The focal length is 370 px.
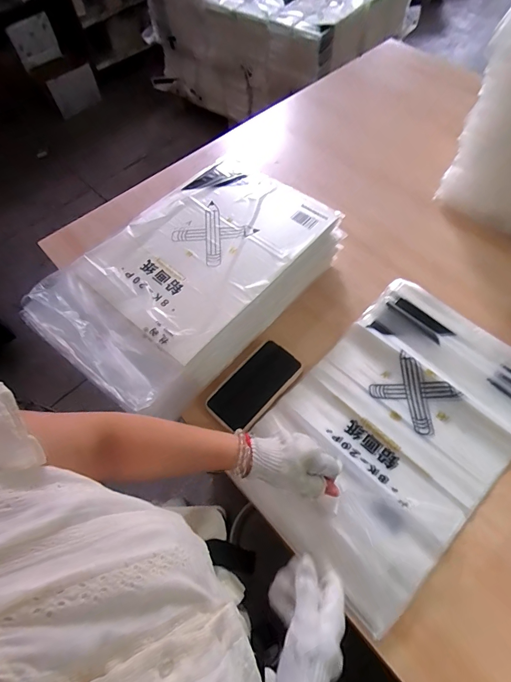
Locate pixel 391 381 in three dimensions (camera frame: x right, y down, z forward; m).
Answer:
(0.224, 0.067, 0.617)

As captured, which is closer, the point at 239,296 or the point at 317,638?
the point at 317,638

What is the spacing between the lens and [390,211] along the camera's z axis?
892 mm

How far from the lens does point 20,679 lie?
0.541 ft

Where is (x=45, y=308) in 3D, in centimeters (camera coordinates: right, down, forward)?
(-31.5, -4.9, 55.3)

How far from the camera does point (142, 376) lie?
517 mm

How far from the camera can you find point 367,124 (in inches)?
39.70

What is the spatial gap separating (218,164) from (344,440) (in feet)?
1.837

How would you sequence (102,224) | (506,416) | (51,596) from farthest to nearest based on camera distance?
(102,224) → (506,416) → (51,596)

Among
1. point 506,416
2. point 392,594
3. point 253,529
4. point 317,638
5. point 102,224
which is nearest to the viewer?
point 317,638

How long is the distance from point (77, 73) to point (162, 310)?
2461 mm

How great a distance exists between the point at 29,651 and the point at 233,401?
0.445 meters

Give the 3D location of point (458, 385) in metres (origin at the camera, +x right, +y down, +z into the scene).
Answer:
(0.325, 0.071, 0.599)

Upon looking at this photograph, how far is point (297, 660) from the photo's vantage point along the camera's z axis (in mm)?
365

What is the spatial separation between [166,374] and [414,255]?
0.617 meters

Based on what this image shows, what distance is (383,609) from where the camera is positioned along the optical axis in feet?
1.511

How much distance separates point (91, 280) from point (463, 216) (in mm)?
766

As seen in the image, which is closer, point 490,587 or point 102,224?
point 490,587

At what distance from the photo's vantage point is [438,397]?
0.593 m

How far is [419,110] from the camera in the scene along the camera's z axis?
1036 millimetres

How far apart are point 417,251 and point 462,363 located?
332mm

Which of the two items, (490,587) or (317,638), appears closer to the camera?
(317,638)

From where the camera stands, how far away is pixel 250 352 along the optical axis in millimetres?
654
